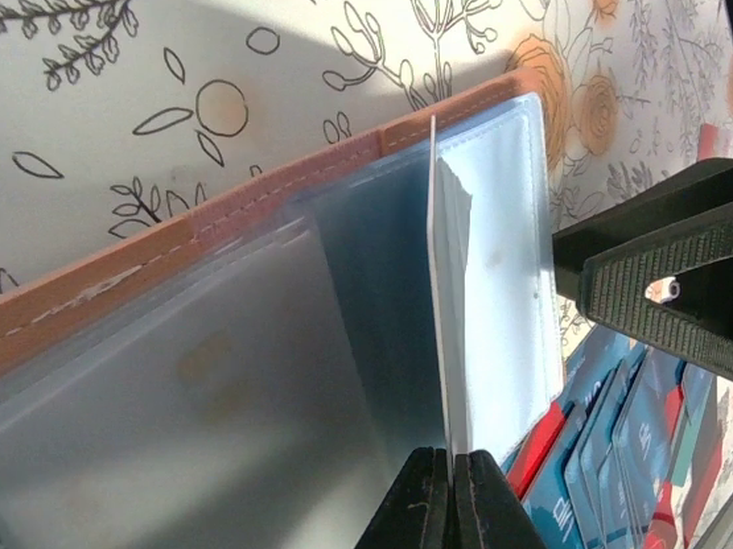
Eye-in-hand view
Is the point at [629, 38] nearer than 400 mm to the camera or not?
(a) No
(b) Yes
b

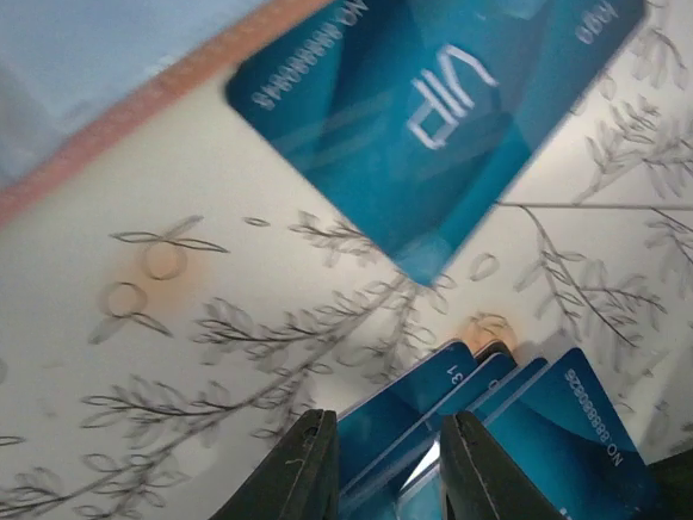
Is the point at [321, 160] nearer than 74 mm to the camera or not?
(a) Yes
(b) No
b

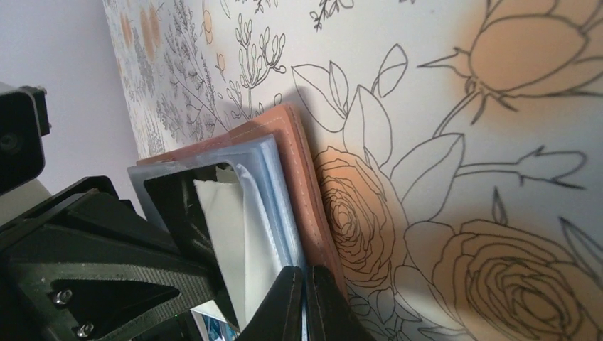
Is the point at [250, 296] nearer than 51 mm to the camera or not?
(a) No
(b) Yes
a

